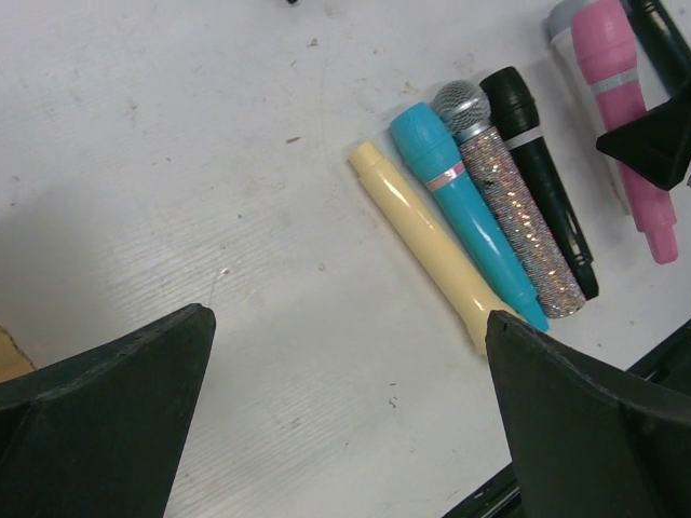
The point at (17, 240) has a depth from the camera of 333 millimetres.
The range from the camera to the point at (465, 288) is 390 millimetres.
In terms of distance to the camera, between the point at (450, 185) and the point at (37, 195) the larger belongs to the point at (450, 185).
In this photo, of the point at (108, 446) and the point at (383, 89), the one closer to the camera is the point at (108, 446).
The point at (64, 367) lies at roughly 94 millimetres from the camera.
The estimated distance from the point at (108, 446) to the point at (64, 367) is 18 millimetres.
